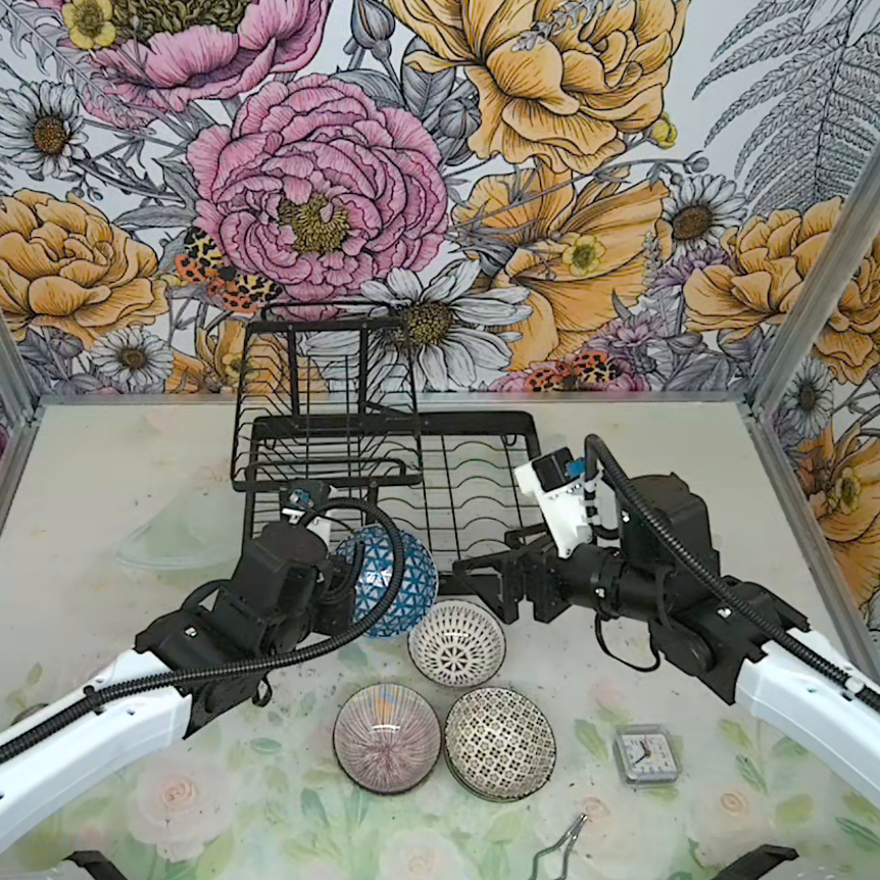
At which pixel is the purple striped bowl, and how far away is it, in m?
(387, 738), 0.867 m
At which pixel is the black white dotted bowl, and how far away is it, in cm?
(500, 745), 85.8 cm
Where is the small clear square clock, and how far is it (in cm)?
(646, 755), 85.8 cm
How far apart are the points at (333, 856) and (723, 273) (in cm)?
92.5
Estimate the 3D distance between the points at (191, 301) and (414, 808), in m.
0.748
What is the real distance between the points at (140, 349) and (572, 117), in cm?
70.0
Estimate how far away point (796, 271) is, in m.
1.105
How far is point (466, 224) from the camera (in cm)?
104.5
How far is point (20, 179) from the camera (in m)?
0.990
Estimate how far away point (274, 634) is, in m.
0.624
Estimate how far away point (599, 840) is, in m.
0.827
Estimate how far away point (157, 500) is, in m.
1.120
